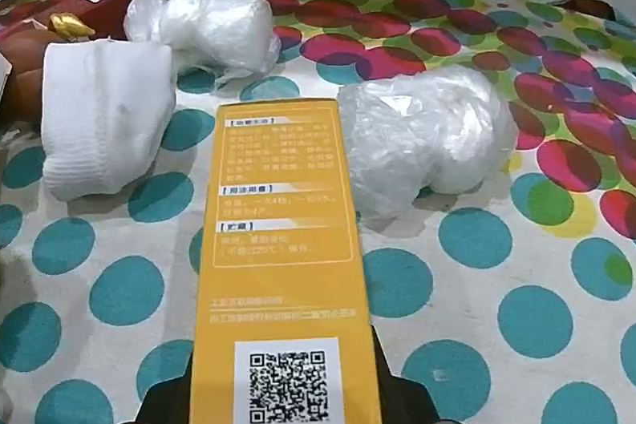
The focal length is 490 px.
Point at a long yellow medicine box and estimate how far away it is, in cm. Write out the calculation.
Location: (286, 264)
Edge pixels: (197, 293), (365, 283)
Apparent size = sqrt((365 - 197)^2 + (293 - 283)^2) = 168 px
Actual size ≈ 3.0 cm
Distance from the camera = focal length * actual size / apparent size = 490 * 3.0 / 168 = 8.8 cm
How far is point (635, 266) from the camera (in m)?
0.14
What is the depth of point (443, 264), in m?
0.15
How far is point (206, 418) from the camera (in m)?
0.07
